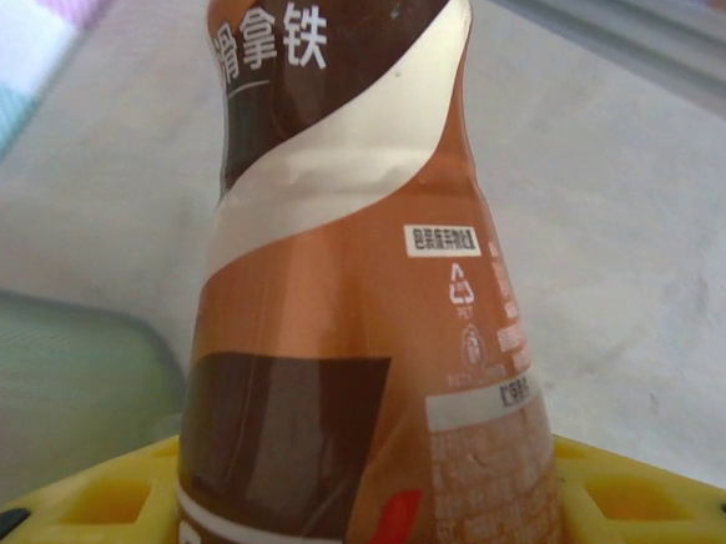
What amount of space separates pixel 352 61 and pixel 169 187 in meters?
0.368

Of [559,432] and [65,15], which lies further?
[65,15]

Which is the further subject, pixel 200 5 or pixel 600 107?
pixel 200 5

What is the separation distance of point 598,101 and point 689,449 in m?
0.186

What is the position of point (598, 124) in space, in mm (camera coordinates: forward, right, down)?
(271, 131, -82)

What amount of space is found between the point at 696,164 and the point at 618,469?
23.6cm

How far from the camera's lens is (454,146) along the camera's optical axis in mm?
69

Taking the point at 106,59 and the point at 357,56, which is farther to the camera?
the point at 106,59

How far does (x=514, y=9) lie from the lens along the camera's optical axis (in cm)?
31.3

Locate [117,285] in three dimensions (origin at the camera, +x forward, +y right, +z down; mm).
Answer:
(401, -201, 11)

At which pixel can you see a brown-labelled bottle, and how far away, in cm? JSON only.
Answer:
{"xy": [344, 293], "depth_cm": 5.8}

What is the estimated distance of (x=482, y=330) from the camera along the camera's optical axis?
6.0 centimetres

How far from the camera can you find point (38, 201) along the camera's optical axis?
1.532ft

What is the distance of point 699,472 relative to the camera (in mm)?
223

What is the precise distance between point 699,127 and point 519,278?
119mm

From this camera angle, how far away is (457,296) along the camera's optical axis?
0.199ft

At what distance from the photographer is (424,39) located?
0.230 ft

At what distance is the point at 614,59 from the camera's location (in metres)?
0.279
